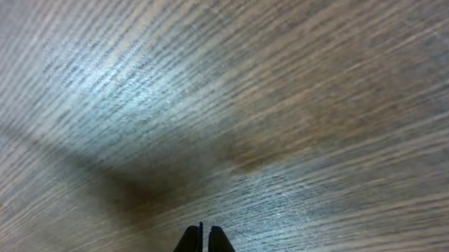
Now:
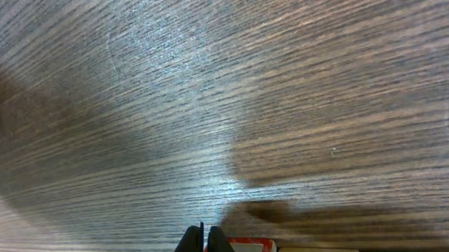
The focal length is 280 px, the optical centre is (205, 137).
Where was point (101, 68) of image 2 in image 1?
[66, 225]
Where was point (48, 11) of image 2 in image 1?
[31, 198]
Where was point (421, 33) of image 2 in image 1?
[202, 212]
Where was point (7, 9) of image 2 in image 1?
[9, 196]
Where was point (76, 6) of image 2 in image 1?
[45, 196]
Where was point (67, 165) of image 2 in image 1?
out of view
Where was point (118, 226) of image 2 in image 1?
out of view
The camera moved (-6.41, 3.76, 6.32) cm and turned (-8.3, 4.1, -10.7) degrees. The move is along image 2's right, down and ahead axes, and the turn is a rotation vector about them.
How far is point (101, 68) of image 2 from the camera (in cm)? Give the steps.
Same point in image 1: (66, 225)
Lens distortion: small
Corrected for the turn = (66, 225) rotated by (8.3, -4.1, 10.7) degrees = (34, 156)
Shift in y = 156 - 68 = 88 px
Pixels from centre = 156 - 137 = 19 px
Depth = (focal length * move down - pixels from centre * move ahead) / shift = (280 * 3.76 - 19 * 6.32) / 88 = (1052.8 - 120.08) / 88 = 932.72 / 88 = 10.6 cm
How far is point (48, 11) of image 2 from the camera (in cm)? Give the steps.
Same point in image 1: (31, 198)
Lens distortion: small
Corrected for the turn = (31, 198) rotated by (8.3, -4.1, 10.7) degrees = (-1, 123)
Shift in y = 123 - 11 = 112 px
Pixels from centre = 123 - 137 = -14 px
Depth = (focal length * move down - pixels from centre * move ahead) / shift = (280 * 3.76 - (-14) * 6.32) / 112 = (1052.8 - (-88.48)) / 112 = 1141.28 / 112 = 10.2 cm
